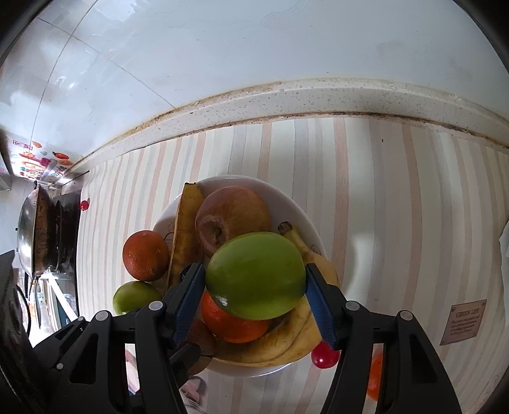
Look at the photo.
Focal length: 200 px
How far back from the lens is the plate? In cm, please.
16.8 cm

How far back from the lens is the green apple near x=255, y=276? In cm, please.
9.6 cm

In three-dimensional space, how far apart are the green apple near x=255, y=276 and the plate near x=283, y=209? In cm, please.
8.5 cm

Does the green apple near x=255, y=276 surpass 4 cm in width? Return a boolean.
True

